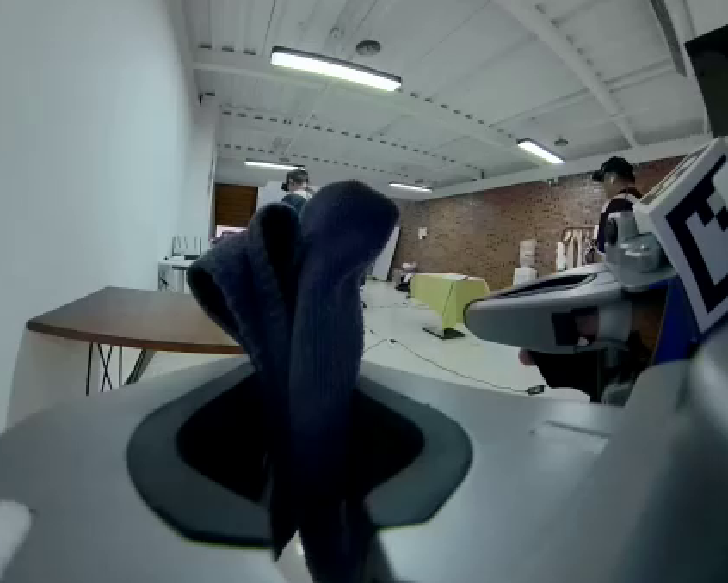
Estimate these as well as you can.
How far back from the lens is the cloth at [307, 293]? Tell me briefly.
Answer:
The depth of the cloth at [307, 293] is 3.1 in.
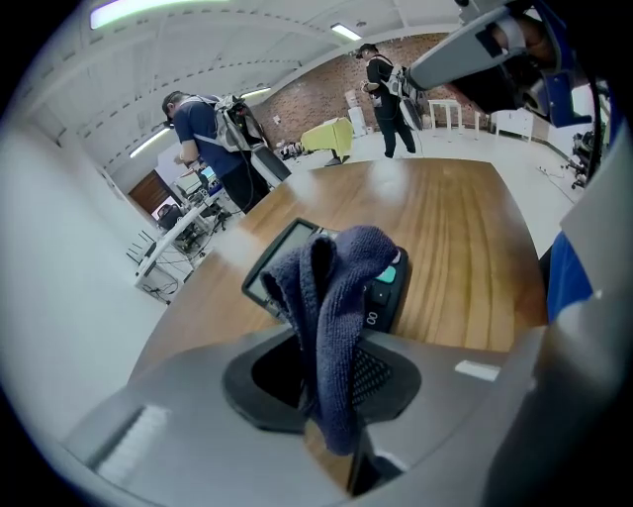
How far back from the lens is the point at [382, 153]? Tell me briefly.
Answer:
The depth of the point at [382, 153] is 94.0 in.
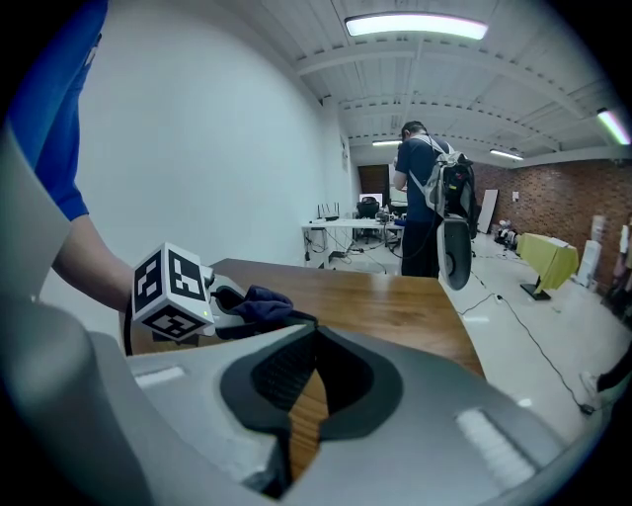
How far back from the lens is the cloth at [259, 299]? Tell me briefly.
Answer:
The depth of the cloth at [259, 299] is 8.9 in.
